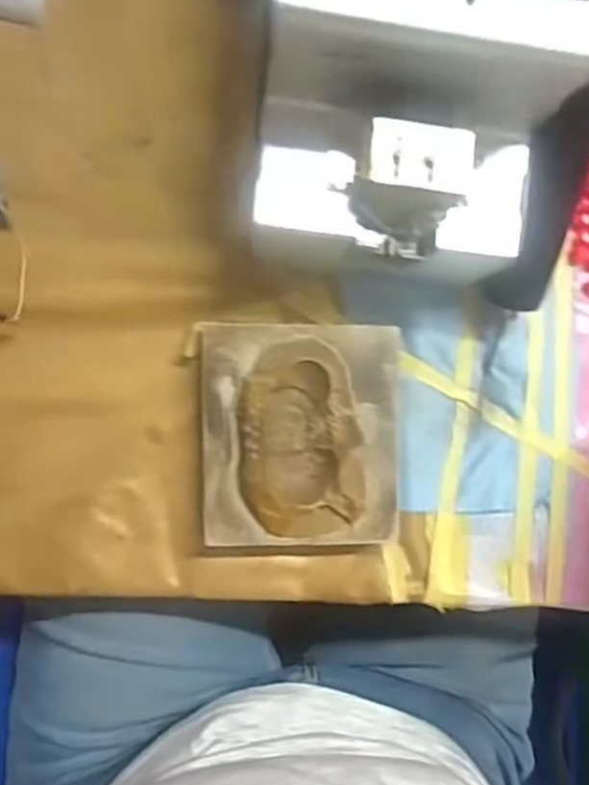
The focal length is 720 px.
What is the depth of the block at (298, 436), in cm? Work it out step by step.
Edges: (298, 324), (298, 552)
Actual size ≈ 12.3 cm
Apparent size = 552 - 324 = 228 px
Depth = focal length · actual size / apparent size = 720 · 12.3 / 228 = 38.8 cm
